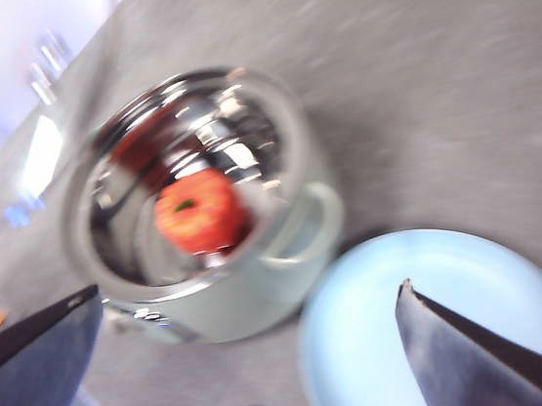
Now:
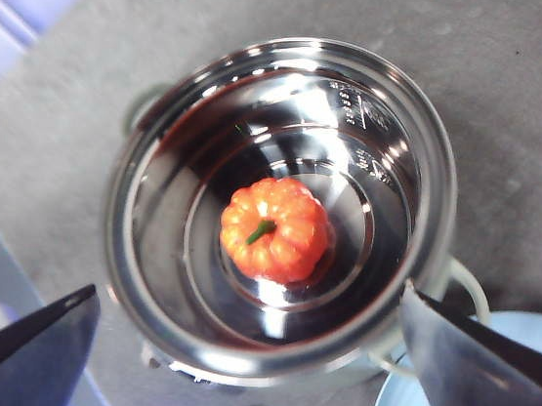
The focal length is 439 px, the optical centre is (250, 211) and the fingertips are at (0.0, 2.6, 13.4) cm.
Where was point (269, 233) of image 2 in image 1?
[192, 207]
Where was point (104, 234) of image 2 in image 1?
[66, 235]
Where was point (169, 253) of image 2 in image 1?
[128, 247]
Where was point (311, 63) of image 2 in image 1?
[205, 86]
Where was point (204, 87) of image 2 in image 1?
[134, 117]
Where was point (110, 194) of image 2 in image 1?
[72, 200]
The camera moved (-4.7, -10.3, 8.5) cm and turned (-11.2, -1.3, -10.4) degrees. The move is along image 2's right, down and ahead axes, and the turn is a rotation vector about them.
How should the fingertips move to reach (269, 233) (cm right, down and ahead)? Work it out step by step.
Same point in image 1: (192, 207)
Lens distortion: small
Without the rotation = (192, 207) rotated by (11.2, 1.3, 10.4) degrees = (210, 111)
Shift in y = 111 - 233 = -122 px
Pixels from centre = 111 - 211 = -100 px
Depth = (focal length × move down - pixels from centre × move ahead) / shift = (439 × (-10.3) - (-100) × 8.5) / (-122) = (-4521.7 - (-850)) / (-122) = -3671.7 / (-122) = 30.1 cm
Right of the camera = (x - centre x) × depth / focal length = (269 - 250) × 30.1 / 439 = 1.3 cm
Down from the camera = (y - centre y) × depth / focal length = (233 - 211) × 30.1 / 439 = 1.5 cm
From the fingertips = (right, down, depth) - fingertips = (1.3, 1.5, 30.1) - (0.0, 2.6, 13.4) = (1.3, -1.1, 16.7) cm
Between the fingers? no
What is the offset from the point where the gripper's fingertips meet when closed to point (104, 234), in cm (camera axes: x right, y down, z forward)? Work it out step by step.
Same point in image 1: (66, 235)
Lens distortion: small
Without the rotation = (66, 235) rotated by (11.2, 1.3, 10.4) degrees = (81, 116)
Shift in y = 116 - 234 = -118 px
Pixels from centre = 116 - 211 = -95 px
Depth = (focal length × move down - pixels from centre × move ahead) / shift = (439 × (-10.3) - (-95) × 8.5) / (-118) = (-4521.7 - (-807.5)) / (-118) = -3714.2 / (-118) = 31.5 cm
Right of the camera = (x - centre x) × depth / focal length = (104 - 250) × 31.5 / 439 = -10.5 cm
Down from the camera = (y - centre y) × depth / focal length = (234 - 211) × 31.5 / 439 = 1.7 cm
From the fingertips = (right, down, depth) - fingertips = (-10.5, 1.7, 31.5) - (0.0, 2.6, 13.4) = (-10.5, -0.9, 18.1) cm
Between the fingers? no
